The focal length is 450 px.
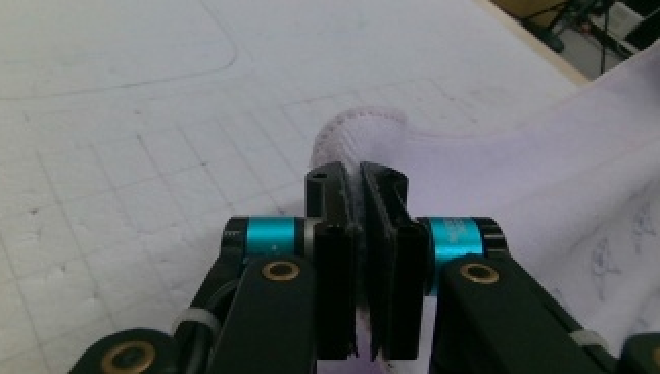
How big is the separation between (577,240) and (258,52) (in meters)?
0.198

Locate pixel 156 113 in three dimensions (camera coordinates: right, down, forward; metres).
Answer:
(-0.081, -0.034, 0.201)

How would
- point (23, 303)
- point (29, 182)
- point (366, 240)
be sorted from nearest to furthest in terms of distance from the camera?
point (366, 240), point (23, 303), point (29, 182)

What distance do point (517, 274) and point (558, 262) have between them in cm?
15.8

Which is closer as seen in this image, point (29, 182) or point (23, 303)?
point (23, 303)

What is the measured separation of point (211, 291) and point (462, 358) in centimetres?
4.1

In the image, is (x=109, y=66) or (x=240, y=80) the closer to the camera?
(x=109, y=66)

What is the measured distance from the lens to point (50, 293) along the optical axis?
0.136 meters

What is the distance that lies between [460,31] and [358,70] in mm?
167

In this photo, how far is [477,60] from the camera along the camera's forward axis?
38.3cm

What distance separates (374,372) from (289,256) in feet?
0.351

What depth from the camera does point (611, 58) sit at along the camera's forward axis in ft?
8.848

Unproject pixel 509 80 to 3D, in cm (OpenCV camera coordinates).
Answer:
(15.2, -9.0, 38.2)

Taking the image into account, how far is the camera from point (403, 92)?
0.299 metres

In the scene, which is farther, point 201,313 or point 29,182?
point 29,182

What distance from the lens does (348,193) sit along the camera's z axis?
9.8 centimetres

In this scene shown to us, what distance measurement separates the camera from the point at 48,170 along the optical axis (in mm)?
162

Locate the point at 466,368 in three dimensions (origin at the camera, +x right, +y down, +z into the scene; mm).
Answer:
(21, 28, 69)

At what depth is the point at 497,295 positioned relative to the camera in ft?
0.218

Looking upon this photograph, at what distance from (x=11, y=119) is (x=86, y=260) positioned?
0.236 feet

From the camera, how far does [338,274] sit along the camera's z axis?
3.17 inches

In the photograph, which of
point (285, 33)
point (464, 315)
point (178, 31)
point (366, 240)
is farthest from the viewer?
point (285, 33)

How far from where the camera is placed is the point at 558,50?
8.059 feet
